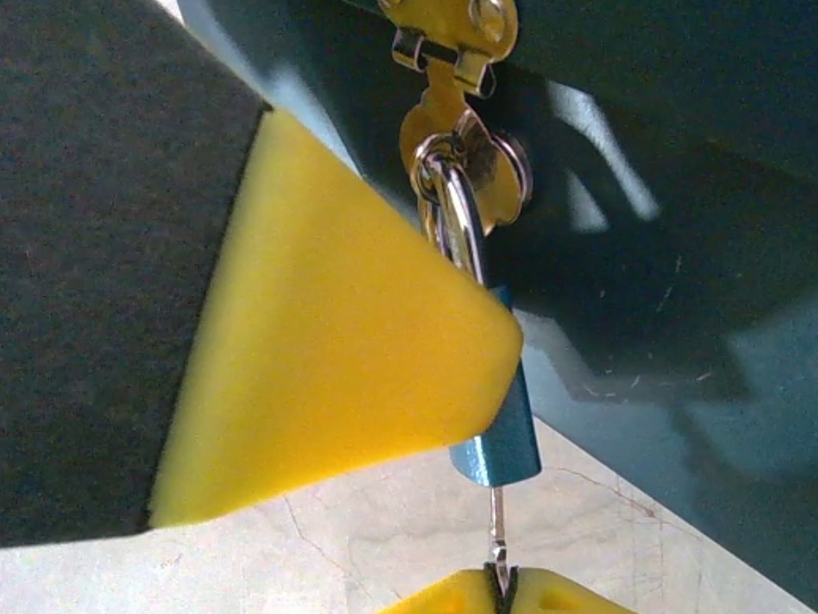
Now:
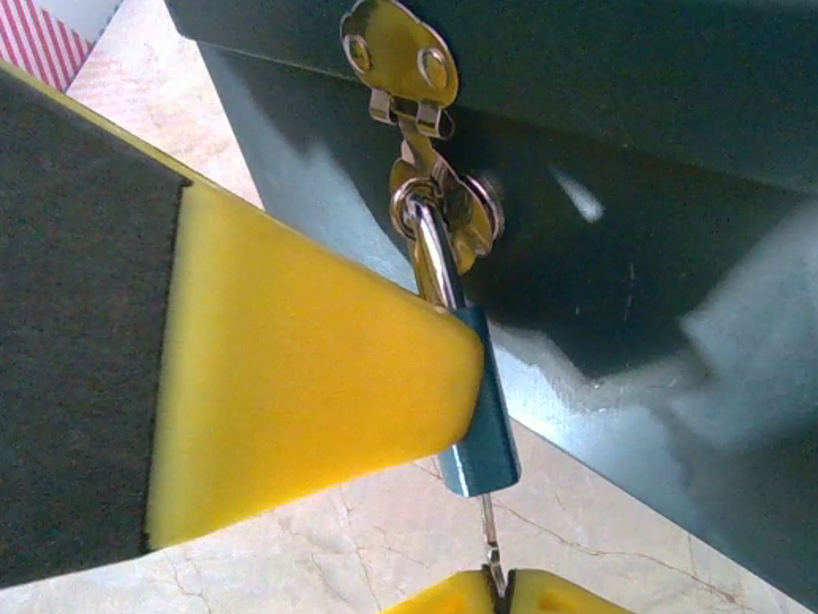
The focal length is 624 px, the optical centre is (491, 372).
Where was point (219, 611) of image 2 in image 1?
hidden
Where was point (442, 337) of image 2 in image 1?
moved
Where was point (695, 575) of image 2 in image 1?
[618, 490]
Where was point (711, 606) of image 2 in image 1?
[631, 520]
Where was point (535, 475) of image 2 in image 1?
hidden
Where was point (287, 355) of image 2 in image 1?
moved
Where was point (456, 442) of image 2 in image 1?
moved
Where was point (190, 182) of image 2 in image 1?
moved
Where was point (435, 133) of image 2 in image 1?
moved
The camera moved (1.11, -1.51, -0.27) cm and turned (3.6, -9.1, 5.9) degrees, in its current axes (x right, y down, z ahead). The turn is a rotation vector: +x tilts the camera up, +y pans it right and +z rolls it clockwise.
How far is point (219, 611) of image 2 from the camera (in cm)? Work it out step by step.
Same point in image 1: hidden, so can't triangulate
Estimated depth ≈ 23.9 cm
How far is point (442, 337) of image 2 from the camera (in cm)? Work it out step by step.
Same point in image 1: it moved, so can't triangulate
Estimated depth ≈ 8.0 cm
